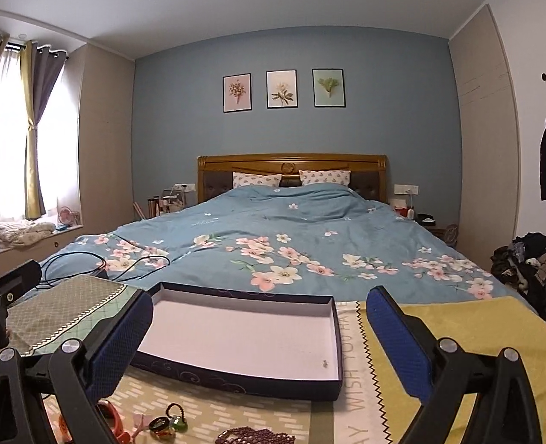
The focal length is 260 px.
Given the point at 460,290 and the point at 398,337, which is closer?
the point at 398,337

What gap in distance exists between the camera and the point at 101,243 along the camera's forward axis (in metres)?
1.001

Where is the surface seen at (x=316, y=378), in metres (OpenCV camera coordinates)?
(0.051, 0.175, 0.255)

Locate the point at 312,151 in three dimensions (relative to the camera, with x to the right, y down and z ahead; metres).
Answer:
(0.379, -0.658, 2.385)

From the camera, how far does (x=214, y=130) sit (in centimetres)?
251.9

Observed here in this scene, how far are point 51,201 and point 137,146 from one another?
1.210m

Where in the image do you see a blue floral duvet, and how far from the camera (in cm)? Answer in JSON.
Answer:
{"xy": [290, 248], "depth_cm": 97.9}

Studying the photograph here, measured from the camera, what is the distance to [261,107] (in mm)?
2389

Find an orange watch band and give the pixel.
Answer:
[115, 423]

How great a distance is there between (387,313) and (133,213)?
10.713 ft

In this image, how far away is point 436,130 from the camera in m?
2.102

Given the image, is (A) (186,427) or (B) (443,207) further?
(B) (443,207)

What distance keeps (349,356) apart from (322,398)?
81 millimetres

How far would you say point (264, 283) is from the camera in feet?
2.110

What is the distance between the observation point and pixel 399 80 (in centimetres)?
207.9

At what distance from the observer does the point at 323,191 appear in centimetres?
203.5

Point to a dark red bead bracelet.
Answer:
(254, 442)

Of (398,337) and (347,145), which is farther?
(347,145)

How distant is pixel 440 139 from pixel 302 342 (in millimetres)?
2594

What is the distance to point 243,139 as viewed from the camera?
2484mm
